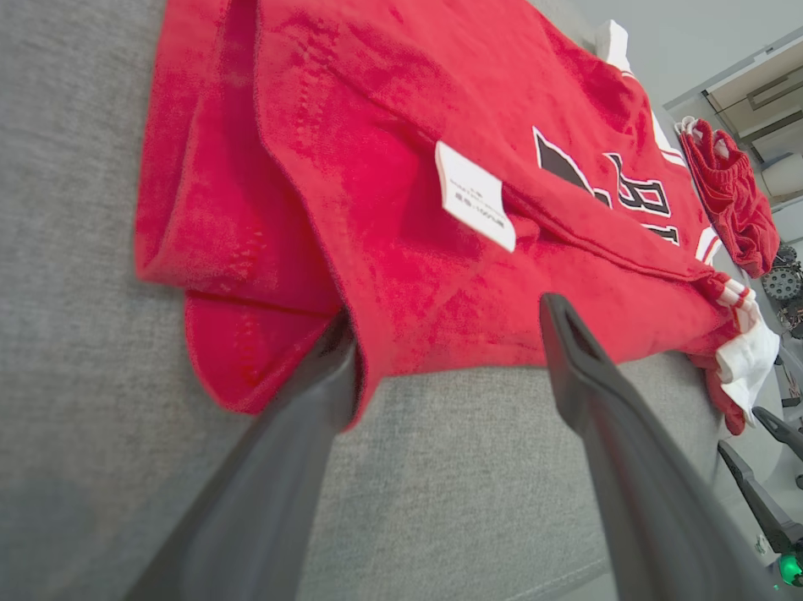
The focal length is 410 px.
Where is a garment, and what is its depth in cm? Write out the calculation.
Pixel: (737, 204)
Opposite edges: (696, 119), (768, 271)
Size in pixels = sqrt((768 - 696)^2 + (271 - 119)^2) = 168 px
Real size: about 19.3 cm
Distance from the camera = focal length * real size / size in pixels = 410 * 19.3 / 168 = 47.1 cm
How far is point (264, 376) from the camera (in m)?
0.10
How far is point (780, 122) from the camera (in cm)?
332.9
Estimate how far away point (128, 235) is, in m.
0.09
